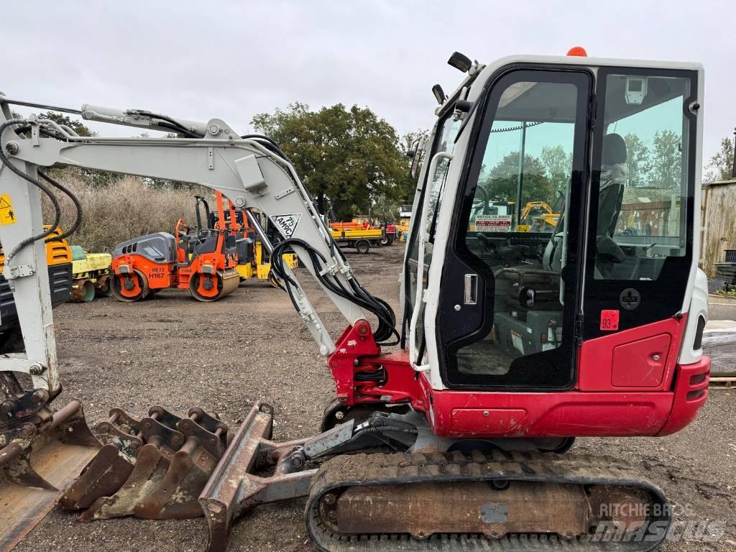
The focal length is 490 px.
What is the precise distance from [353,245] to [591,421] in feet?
81.1

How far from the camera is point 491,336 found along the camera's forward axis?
2.70 meters

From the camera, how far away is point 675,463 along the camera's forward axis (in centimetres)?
406

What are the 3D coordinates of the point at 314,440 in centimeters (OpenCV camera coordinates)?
(-37, 114, 342)

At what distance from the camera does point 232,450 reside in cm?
337

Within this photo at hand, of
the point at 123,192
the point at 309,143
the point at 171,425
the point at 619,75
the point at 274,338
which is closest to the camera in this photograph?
the point at 619,75

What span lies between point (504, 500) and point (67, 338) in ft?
24.5

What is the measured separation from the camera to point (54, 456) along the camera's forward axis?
140 inches

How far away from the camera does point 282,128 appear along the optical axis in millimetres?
28875

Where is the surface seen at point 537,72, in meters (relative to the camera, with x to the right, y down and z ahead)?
(0.87, -1.05, 2.53)

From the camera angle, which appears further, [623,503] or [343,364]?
[343,364]

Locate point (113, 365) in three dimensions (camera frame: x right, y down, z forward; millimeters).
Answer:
(-3303, 1163, 6398)

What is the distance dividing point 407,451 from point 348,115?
27548 mm

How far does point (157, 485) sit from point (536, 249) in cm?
278

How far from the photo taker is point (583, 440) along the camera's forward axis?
14.6 ft

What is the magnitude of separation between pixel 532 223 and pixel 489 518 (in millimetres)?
1671

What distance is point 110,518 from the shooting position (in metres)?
3.15

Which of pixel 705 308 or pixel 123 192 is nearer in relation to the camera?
pixel 705 308

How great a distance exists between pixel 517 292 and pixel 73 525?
3073 mm

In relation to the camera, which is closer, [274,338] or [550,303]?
[550,303]

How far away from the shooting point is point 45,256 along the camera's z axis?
319 centimetres

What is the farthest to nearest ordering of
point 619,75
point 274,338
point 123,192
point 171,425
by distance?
point 123,192 → point 274,338 → point 171,425 → point 619,75

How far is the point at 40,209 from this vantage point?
324cm
